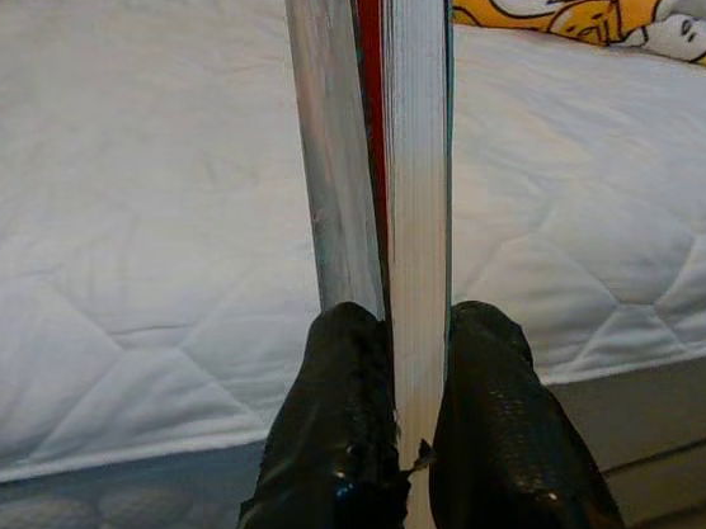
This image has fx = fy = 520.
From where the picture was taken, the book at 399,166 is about 70 mm away.
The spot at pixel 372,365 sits 71 mm from the camera.
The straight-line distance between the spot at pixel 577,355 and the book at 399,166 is 411 mm.
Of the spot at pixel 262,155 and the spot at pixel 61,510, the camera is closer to the spot at pixel 61,510.
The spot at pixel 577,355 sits 428 mm from the camera.
